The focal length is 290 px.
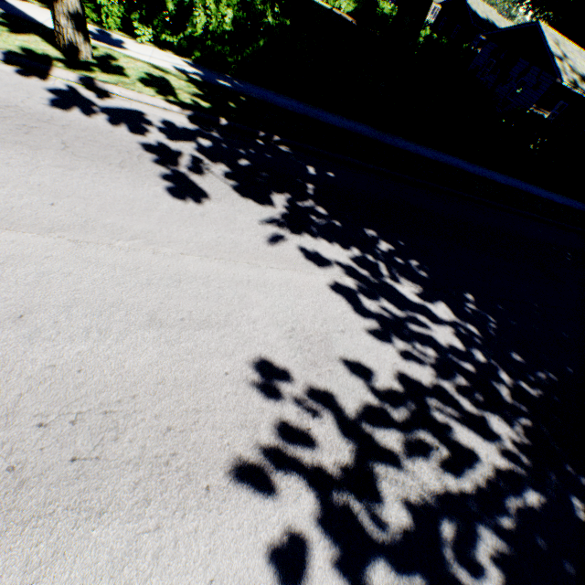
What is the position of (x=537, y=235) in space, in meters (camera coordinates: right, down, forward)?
(8.53, -1.99, 10.17)

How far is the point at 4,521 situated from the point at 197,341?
6.66ft

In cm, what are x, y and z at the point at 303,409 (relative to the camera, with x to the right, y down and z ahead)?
(13, 140, 349)

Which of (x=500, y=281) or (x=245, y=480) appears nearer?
(x=245, y=480)

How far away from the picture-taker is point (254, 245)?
4.90 meters

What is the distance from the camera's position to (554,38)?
2386cm

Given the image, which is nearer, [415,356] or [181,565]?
[181,565]

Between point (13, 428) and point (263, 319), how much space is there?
8.70 feet

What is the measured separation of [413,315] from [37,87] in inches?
320

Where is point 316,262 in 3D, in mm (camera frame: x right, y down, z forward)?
(429, -526, 5184)

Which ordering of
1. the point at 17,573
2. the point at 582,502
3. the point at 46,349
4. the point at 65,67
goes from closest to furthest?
the point at 17,573 → the point at 46,349 → the point at 582,502 → the point at 65,67

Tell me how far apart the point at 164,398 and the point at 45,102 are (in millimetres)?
5924

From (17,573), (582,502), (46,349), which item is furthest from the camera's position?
(582,502)

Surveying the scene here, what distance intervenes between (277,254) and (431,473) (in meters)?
3.72

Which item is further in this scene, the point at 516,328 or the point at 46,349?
the point at 516,328

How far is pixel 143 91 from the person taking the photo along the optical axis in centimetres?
651

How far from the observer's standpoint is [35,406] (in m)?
2.65

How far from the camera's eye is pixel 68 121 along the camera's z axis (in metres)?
5.18

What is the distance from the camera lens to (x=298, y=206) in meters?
6.09

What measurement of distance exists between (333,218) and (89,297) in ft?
15.1

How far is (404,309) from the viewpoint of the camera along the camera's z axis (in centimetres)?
523

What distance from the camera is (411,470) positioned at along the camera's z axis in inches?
137

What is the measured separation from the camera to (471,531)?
3.29 meters
